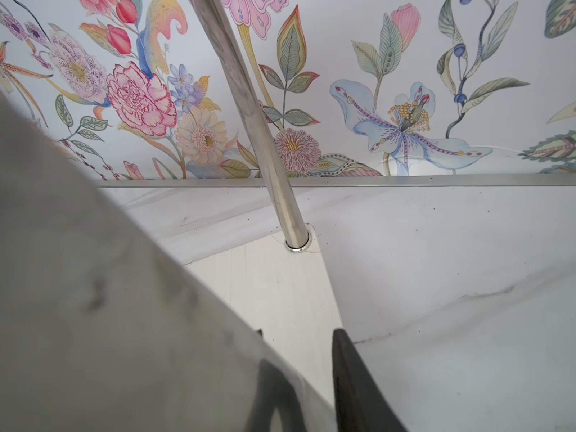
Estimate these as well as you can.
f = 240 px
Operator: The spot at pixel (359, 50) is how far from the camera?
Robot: 29.6cm
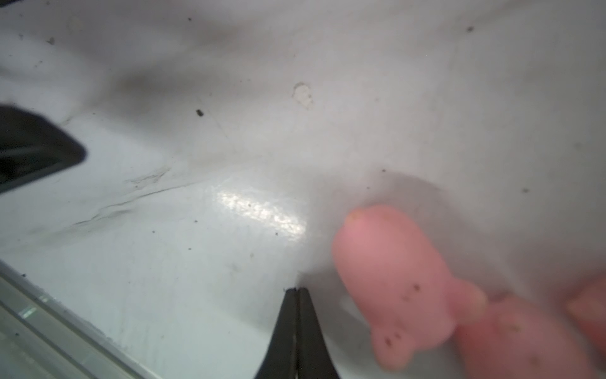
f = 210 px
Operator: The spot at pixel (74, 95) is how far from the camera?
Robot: 12.5cm
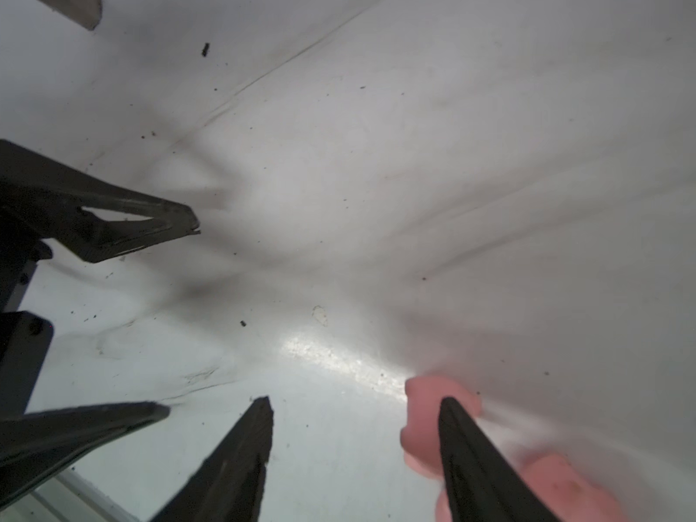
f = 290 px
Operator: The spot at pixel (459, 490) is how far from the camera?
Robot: 8.2cm
